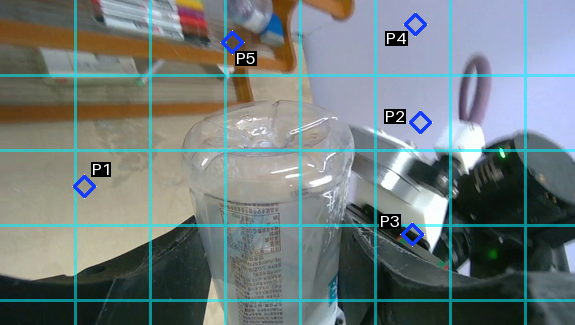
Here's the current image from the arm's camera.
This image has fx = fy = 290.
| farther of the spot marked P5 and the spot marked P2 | the spot marked P2 |
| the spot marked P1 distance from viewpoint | 42 centimeters |
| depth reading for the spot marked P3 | 17 centimeters |
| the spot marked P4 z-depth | 71 centimeters |
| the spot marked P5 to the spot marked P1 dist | 31 centimeters |
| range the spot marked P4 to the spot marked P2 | 24 centimeters |
